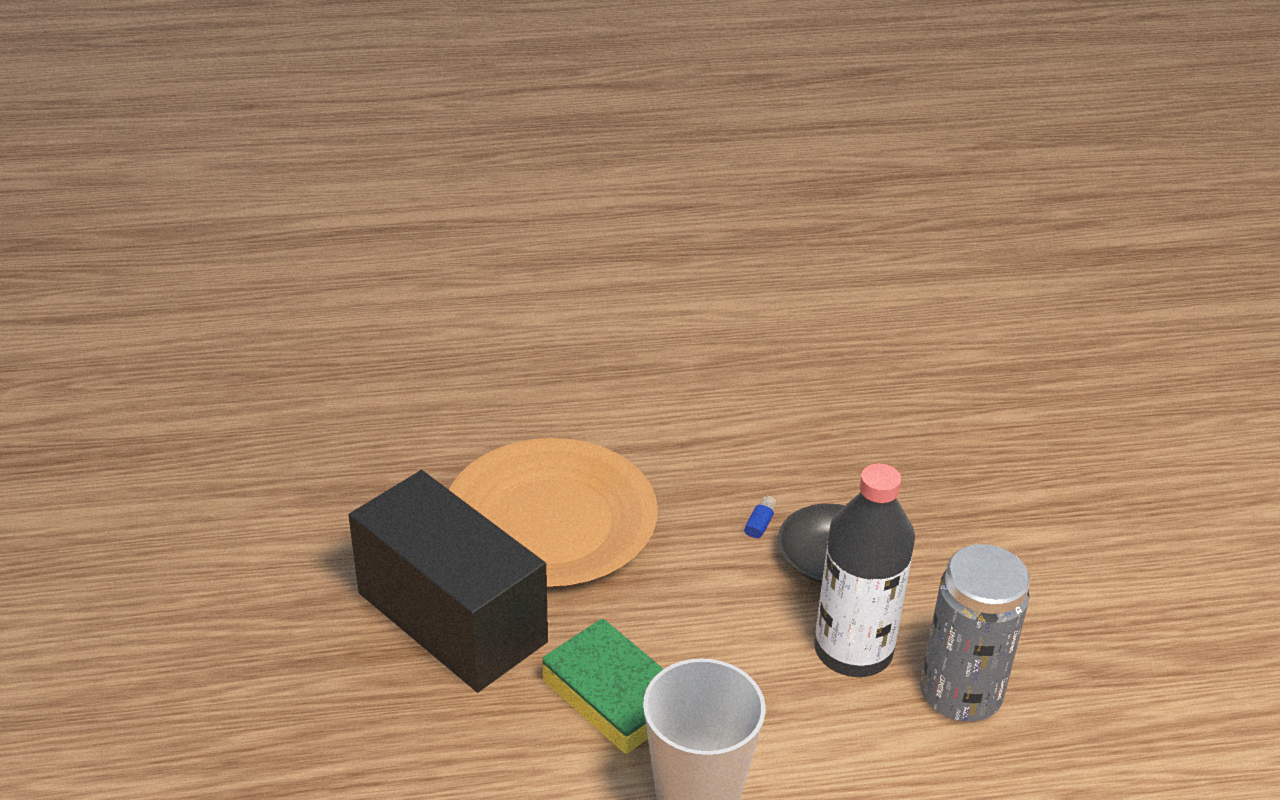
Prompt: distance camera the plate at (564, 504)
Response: approx. 1.46m

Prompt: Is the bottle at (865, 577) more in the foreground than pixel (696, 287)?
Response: yes

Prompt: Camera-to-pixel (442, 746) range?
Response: approx. 1.26m

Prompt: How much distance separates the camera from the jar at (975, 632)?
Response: approx. 1.21m

